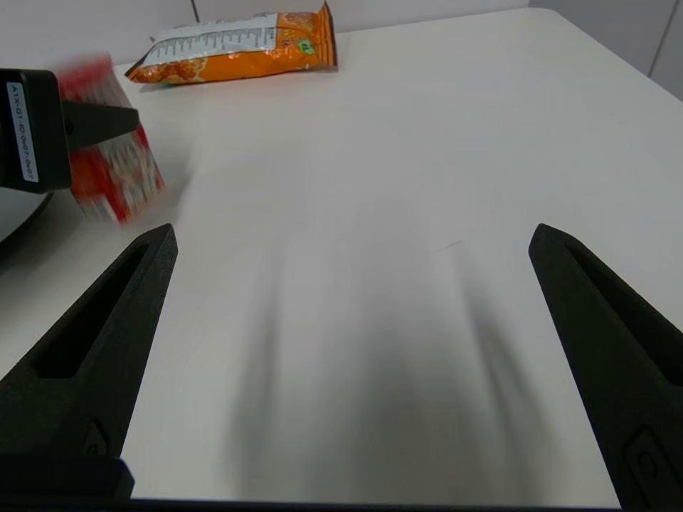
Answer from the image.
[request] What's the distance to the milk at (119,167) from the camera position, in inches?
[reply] It's about 10.0 inches away.
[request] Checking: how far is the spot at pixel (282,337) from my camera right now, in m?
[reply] Maybe 0.223 meters.
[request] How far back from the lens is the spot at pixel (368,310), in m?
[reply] I'd estimate 0.232 meters.
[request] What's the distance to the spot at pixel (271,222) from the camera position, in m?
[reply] Its depth is about 0.287 meters.
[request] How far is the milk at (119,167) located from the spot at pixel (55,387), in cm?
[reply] Best guess: 21.0 centimeters.
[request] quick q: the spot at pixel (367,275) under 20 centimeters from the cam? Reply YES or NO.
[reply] NO
